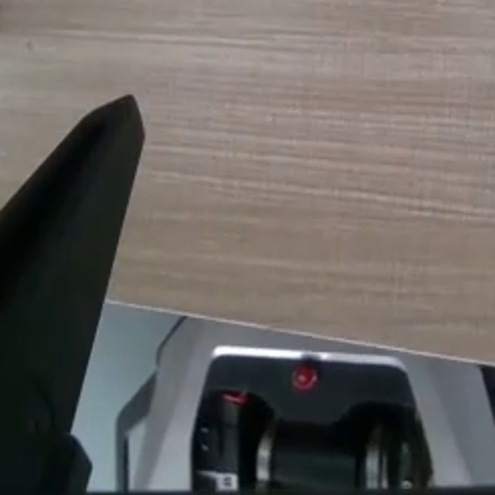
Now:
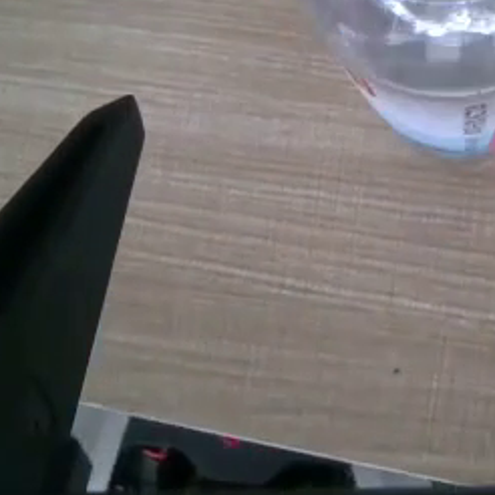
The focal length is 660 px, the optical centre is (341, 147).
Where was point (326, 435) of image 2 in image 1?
[472, 341]
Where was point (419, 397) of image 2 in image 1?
out of view
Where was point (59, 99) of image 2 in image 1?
[202, 52]
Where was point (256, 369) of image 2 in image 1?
[402, 285]
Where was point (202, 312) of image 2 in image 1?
[348, 236]
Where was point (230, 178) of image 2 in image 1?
[366, 112]
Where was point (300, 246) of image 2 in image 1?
[436, 170]
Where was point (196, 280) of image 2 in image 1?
[340, 208]
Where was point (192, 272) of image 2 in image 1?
[336, 201]
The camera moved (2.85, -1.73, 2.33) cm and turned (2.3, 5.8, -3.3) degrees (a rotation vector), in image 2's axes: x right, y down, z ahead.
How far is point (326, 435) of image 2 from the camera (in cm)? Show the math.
In image 1: (472, 341)
Lens distortion: small
Without the rotation = (472, 341) rotated by (-2.3, -5.8, 3.3) degrees = (393, 373)
Parallax in x = 393 - 326 = 67 px
Pixels from centre = 393 - 341 = 52 px
Depth = (focal length * move right - pixels from centre * move ahead) / parallax = (660 * 2.85 - 52 * 2.33) / 67 = (1881 - 121.16) / 67 = 1759.84 / 67 = 26.3 cm
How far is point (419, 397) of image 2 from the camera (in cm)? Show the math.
In image 1: out of view, so can't triangulate
Depth ~ 26.3 cm
